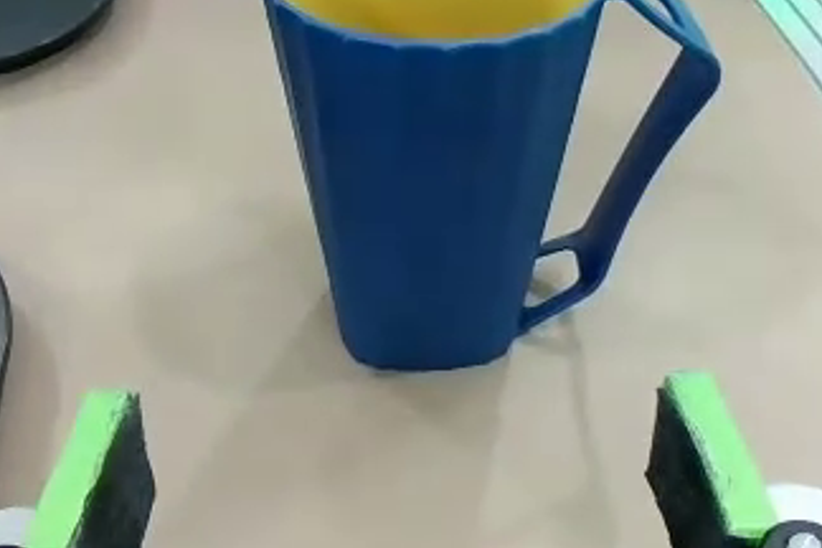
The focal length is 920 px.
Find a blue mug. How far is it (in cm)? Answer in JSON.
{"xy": [452, 133], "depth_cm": 19.5}
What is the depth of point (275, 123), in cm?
34.9
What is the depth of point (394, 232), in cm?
21.9
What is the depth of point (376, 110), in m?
0.19
